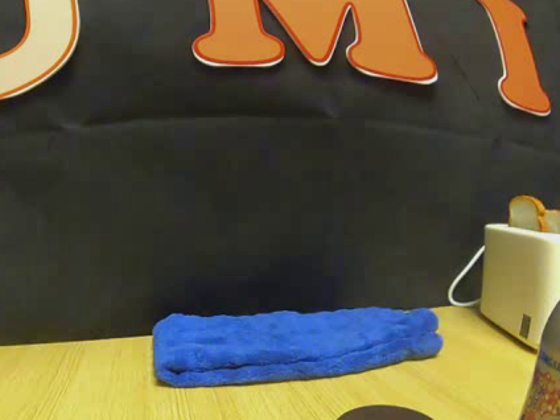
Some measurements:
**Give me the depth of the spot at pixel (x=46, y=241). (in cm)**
I'd estimate 50.2 centimeters.

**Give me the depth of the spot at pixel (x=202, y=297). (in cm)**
I'd estimate 56.8 centimeters.

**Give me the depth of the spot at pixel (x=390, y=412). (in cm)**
I'd estimate 33.2 centimeters.

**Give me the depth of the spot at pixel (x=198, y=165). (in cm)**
I'd estimate 54.5 centimeters.

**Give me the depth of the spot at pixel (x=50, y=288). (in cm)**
I'd estimate 50.9 centimeters.

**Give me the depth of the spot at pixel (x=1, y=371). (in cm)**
I'd estimate 40.1 centimeters.

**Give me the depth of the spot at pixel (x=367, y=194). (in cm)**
Close to 61.0 centimeters.

